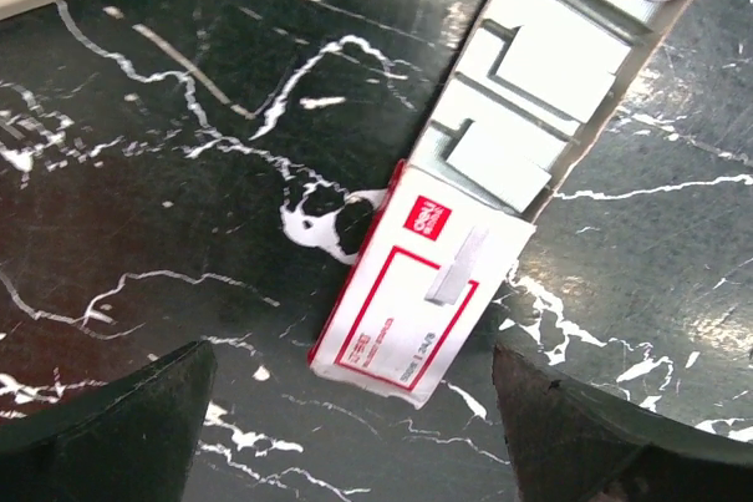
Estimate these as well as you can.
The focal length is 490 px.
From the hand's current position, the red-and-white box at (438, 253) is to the right.
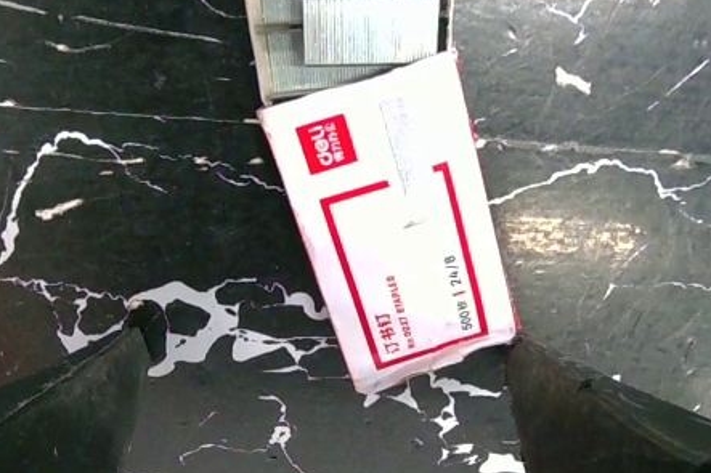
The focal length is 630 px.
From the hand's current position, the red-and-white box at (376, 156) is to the right.
